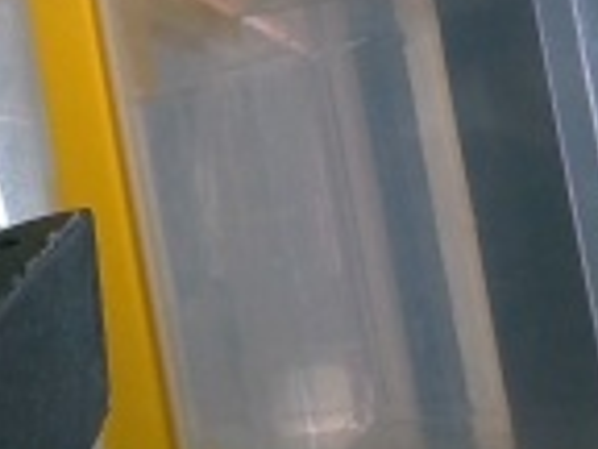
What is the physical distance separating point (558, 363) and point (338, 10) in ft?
0.21

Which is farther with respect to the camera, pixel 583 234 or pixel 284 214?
pixel 284 214

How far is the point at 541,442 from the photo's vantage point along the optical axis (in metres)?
0.13

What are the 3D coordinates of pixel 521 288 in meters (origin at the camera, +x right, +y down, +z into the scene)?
(0.033, 0.010, 0.132)

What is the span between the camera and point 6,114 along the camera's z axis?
15.3cm

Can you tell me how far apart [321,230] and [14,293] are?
0.07 meters

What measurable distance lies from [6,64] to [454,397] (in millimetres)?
91

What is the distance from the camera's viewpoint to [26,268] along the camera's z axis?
8.9cm

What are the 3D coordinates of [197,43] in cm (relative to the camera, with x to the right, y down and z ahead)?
(-1.6, -2.9, 14.7)

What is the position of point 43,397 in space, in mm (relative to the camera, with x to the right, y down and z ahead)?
(-24, 17, 90)

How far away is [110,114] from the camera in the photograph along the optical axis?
14.9 centimetres

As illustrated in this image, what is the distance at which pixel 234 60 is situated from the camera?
0.476ft

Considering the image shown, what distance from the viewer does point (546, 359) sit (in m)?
0.13

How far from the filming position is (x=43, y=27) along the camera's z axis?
15.1 centimetres

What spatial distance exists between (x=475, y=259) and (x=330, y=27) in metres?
0.04

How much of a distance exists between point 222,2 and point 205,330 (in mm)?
53

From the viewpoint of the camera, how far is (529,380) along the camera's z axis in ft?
0.43

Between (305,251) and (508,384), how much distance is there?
0.122ft

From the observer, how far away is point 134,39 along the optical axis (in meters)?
0.15
